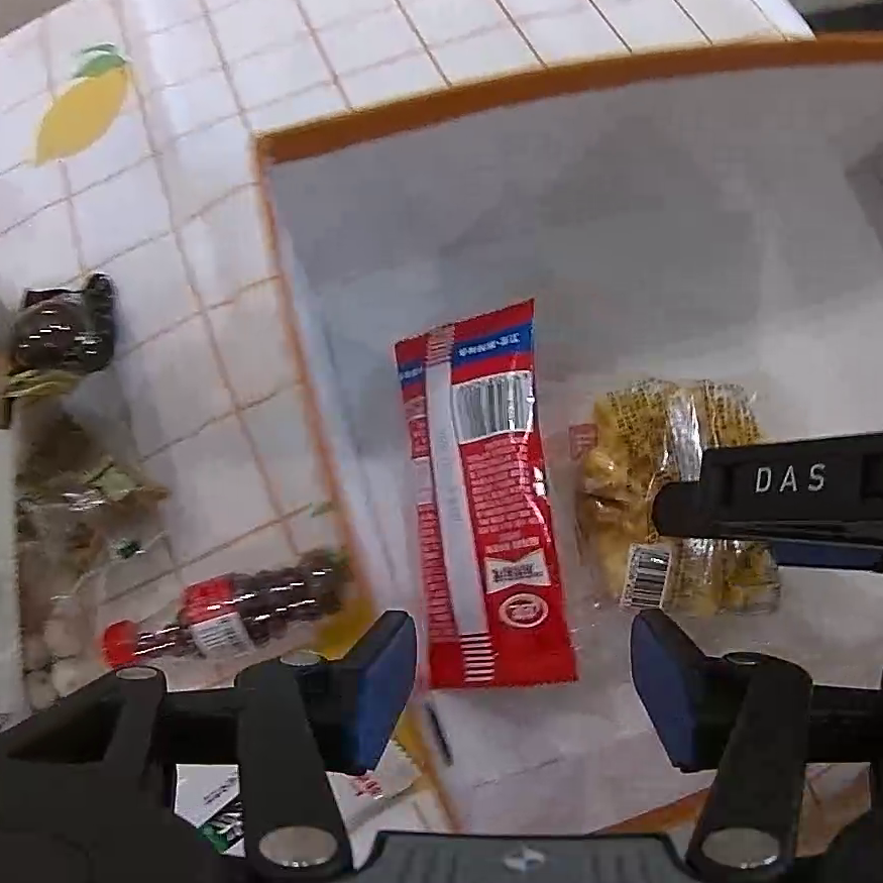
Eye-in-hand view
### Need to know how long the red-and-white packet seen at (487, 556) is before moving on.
12.8 centimetres.

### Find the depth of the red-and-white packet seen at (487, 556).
24.9 centimetres.

